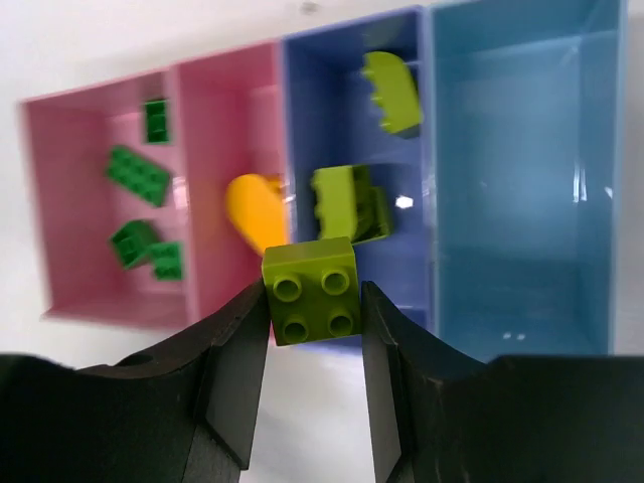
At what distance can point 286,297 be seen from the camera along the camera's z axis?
13.0 cm

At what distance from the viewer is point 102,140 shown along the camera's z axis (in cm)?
34.3

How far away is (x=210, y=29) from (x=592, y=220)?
0.287m

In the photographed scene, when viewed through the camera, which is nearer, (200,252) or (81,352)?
(200,252)

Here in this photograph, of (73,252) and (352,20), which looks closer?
(352,20)

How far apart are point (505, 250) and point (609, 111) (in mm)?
95

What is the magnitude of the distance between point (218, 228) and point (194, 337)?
0.183 m

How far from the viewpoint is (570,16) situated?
18.4 centimetres

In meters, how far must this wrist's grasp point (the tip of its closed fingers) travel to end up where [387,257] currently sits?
0.123

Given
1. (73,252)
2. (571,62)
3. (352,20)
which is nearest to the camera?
(352,20)

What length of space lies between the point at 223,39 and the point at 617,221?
278mm

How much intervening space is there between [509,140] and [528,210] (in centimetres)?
4.2

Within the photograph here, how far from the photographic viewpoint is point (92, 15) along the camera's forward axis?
34.3cm

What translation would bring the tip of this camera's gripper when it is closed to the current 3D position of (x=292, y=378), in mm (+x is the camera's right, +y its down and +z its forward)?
(-24, 91, 160)

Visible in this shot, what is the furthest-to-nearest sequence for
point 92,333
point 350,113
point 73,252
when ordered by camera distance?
point 92,333, point 73,252, point 350,113

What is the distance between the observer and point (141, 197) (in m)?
0.329

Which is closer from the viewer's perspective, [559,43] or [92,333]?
[559,43]

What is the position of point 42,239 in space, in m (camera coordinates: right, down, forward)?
(-0.222, 0.001, 0.300)

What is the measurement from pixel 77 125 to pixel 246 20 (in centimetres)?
16.5

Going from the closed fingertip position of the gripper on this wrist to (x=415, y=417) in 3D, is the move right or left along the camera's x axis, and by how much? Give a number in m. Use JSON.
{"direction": "right", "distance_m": 0.017}

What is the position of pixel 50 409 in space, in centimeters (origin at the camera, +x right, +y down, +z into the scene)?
(-2.7, 1.6, 3.7)

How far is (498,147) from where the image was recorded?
0.230 metres

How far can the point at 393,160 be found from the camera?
10.01 inches

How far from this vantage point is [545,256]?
0.227 metres

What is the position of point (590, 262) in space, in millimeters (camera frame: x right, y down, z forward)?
(130, 12, 196)

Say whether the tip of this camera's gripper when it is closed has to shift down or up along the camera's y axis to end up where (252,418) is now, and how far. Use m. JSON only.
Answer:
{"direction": "down", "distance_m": 0.032}

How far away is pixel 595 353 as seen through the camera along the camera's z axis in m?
0.182
